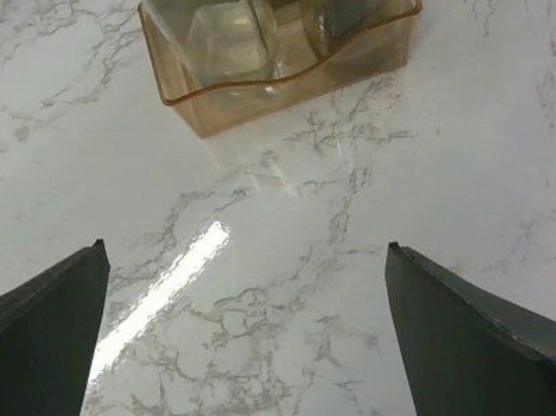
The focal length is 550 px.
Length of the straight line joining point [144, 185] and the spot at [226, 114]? 7.7cm
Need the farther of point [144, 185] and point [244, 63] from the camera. point [144, 185]
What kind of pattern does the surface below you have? Marble-like grey veining
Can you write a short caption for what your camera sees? A see-through amber container holding clear items sits on a shiny tabletop, with two gripper fingers in front.
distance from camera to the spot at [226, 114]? 36.0cm
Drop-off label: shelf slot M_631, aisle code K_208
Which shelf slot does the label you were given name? Shelf slot M_631
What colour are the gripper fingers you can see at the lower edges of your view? Both gripper fingers are black or very dark grey.
